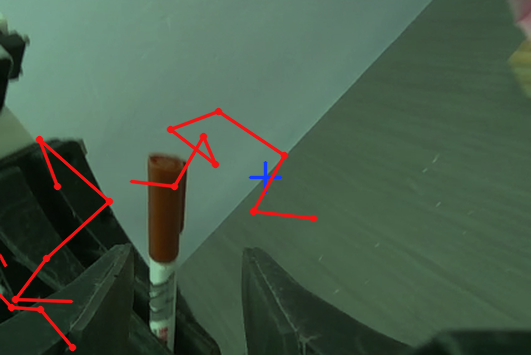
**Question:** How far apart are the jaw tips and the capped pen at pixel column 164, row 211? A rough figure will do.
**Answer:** 2 centimetres

